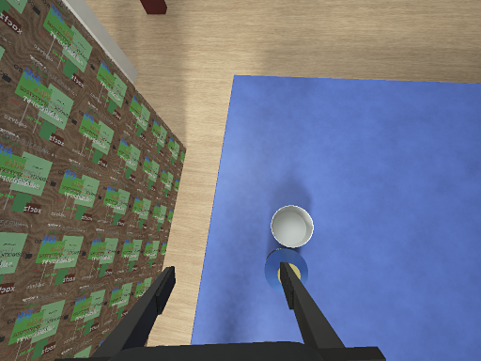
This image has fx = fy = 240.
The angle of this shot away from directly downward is 17°.
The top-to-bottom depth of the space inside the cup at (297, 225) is 2.3 inches.
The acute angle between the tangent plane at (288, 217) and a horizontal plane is 2°.
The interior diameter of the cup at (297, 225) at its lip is 3.1 inches.
